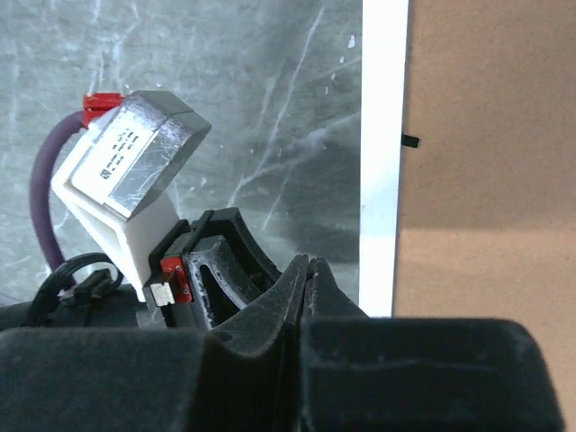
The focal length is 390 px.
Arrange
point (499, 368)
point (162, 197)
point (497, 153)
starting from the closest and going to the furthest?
point (499, 368) < point (162, 197) < point (497, 153)

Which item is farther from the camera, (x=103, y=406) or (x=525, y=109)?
(x=525, y=109)

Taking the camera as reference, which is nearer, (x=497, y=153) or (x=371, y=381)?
(x=371, y=381)

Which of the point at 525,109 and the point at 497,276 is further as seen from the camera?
the point at 497,276

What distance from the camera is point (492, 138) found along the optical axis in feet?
0.676

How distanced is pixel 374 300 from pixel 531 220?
4.65 inches

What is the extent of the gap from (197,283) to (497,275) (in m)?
0.189

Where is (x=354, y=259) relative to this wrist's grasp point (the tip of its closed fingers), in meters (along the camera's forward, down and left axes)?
(0.125, 0.013, -0.038)

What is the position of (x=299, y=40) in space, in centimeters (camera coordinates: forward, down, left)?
(22.6, -10.2, -0.7)

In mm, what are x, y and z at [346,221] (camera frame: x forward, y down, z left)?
(264, 4, -40)

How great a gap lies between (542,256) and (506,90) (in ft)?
0.337

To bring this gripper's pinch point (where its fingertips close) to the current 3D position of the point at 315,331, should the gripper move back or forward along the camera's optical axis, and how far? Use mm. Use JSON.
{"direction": "back", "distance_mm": 116}

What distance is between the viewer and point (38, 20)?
0.290 meters

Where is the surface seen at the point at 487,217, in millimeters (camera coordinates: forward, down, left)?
(225, 1, -121)

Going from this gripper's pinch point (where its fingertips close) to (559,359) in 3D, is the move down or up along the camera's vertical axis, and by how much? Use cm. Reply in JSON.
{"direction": "down", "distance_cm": 7.9}

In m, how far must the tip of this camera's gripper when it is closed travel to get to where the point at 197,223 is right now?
0.068

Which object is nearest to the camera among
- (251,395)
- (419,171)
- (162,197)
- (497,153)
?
(251,395)

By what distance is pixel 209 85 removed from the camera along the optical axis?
260 millimetres

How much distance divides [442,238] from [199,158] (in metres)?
0.177

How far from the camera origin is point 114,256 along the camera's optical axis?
0.500 feet

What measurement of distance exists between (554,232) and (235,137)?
0.687 feet

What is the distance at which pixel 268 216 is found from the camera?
286 millimetres

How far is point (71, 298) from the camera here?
0.189 meters

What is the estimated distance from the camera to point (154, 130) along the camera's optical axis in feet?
0.456

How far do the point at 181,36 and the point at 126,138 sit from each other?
0.144 meters

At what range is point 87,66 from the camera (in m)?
0.291

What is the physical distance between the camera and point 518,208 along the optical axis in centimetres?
21.6
